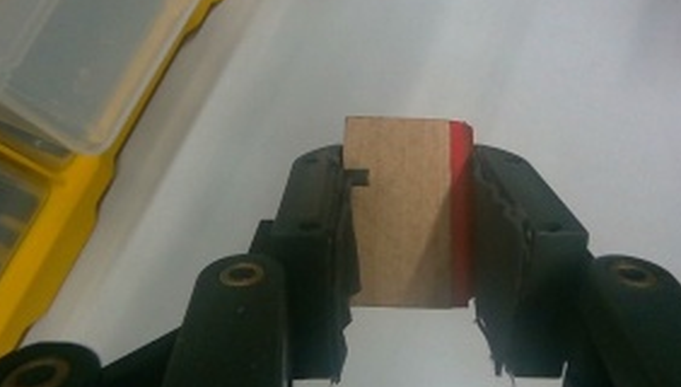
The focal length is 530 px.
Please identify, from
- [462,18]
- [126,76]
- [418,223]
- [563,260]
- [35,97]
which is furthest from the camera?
[462,18]

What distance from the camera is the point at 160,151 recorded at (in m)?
0.278

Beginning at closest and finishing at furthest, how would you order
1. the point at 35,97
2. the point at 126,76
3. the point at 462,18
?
the point at 35,97 < the point at 126,76 < the point at 462,18

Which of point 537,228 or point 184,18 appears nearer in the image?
point 537,228

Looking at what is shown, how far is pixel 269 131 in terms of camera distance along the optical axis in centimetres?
27.5

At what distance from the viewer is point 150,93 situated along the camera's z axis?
0.288 metres

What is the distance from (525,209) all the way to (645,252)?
0.672 feet

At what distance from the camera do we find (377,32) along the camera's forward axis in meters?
0.287

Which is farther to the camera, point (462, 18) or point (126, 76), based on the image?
point (462, 18)

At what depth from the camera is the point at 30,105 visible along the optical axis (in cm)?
20.7

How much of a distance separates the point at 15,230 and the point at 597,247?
263 millimetres

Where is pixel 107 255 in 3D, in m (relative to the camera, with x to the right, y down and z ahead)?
(-0.115, 0.030, 0.264)

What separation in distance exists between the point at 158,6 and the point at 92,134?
0.073 m

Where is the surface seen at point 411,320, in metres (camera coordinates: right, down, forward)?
(0.033, 0.058, 0.240)

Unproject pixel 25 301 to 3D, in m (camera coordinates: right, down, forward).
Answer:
(-0.141, 0.048, 0.239)

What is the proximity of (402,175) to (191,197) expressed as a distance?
0.200m

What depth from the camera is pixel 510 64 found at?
273 mm

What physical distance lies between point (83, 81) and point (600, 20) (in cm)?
26.2

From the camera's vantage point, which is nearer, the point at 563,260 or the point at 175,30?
the point at 563,260

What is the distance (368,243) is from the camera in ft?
0.288

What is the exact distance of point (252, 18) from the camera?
0.298 meters

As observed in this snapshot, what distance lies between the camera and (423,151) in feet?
0.289

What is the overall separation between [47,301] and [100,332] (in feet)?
0.097
